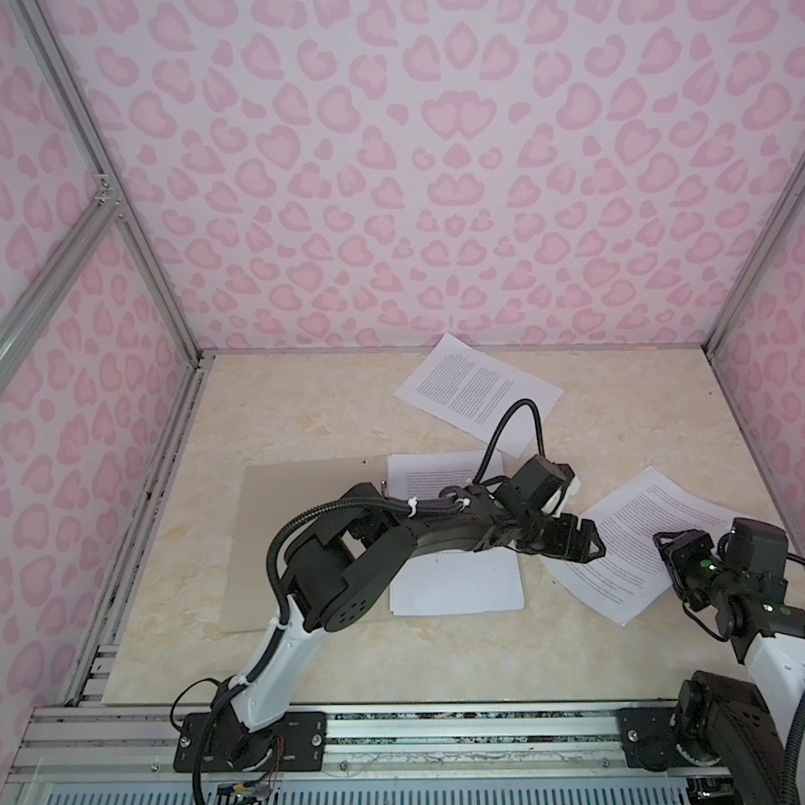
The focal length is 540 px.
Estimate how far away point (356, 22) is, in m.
0.79
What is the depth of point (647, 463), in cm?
103.9
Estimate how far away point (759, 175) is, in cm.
95.5
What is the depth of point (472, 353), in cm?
123.4
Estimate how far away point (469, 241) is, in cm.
106.3
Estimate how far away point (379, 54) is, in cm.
82.4
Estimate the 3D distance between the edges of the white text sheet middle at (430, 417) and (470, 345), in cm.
21.0
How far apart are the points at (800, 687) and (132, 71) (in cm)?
115.1
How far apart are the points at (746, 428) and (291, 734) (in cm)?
103.1
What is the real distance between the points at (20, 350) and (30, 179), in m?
0.27
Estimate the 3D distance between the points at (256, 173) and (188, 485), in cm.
58.3
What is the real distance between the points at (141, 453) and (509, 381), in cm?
76.4
